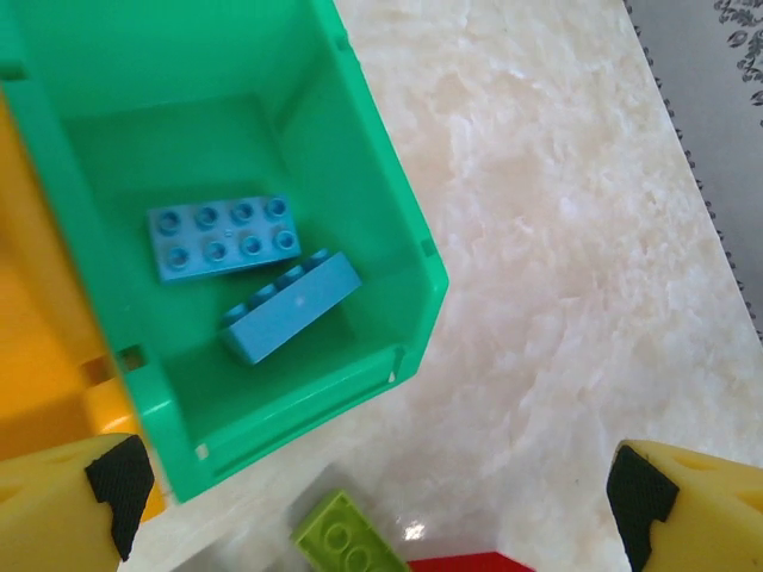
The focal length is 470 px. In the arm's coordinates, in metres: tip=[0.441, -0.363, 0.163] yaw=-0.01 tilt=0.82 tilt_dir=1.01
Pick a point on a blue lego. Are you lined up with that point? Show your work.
Blue lego: pixel (205, 238)
Going straight down, the gripper lands at: (249, 429)
Error right in the picture ≈ -0.019 m
Error up in the picture ≈ 0.079 m
Picture right, in the arm's axes = (cos(yaw), sin(yaw)) = (cos(-0.01), sin(-0.01)) = (1.000, -0.010)
Picture up, in the arm's axes = (-sin(yaw), cos(yaw)) = (0.010, 1.000)
Move = error right × picture right + error up × picture up = -0.019 × (1.000, -0.010) + 0.079 × (0.010, 1.000) = (-0.018, 0.079) m
New position = tip + move = (0.441, -0.363) + (-0.018, 0.079) = (0.423, -0.284) m
Distance to move = √((-0.018)² + 0.079²) = 0.081 m
Lined up (within 0.02 m)? 0.081 ≥ 0.02, so no
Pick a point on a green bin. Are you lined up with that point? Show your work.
Green bin: pixel (149, 104)
Going straight down, the gripper lands at: (249, 429)
Error right in the picture ≈ -0.047 m
Error up in the picture ≈ 0.148 m
Picture right, in the arm's axes = (cos(yaw), sin(yaw)) = (cos(-0.01), sin(-0.01)) = (1.000, -0.010)
Picture up, in the arm's axes = (-sin(yaw), cos(yaw)) = (0.010, 1.000)
Move = error right × picture right + error up × picture up = -0.047 × (1.000, -0.010) + 0.148 × (0.010, 1.000) = (-0.046, 0.148) m
New position = tip + move = (0.441, -0.363) + (-0.046, 0.148) = (0.395, -0.215) m
Distance to move = √((-0.046)² + 0.148²) = 0.155 m
Lined up (within 0.02 m)? 0.155 ≥ 0.02, so no
